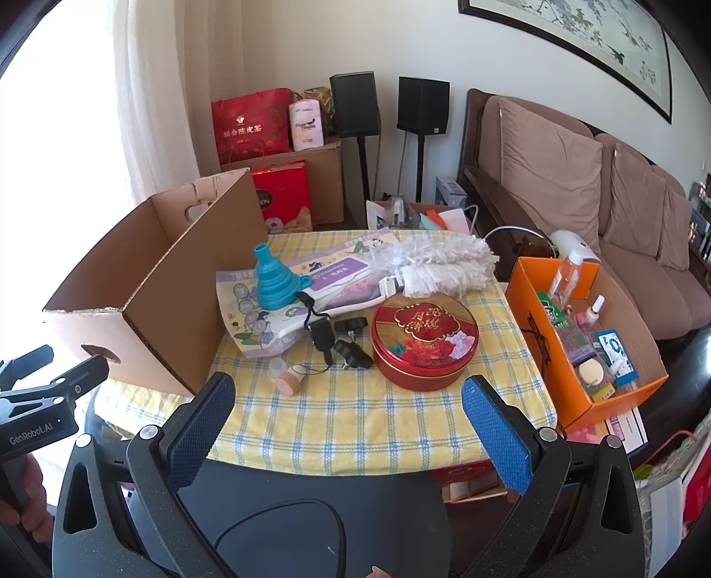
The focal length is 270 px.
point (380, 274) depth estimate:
32.9 centimetres
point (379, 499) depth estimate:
19.2 centimetres
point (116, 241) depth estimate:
35.0 centimetres
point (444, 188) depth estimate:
100.0 centimetres
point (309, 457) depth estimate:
21.3 centimetres
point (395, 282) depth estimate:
32.3 centimetres
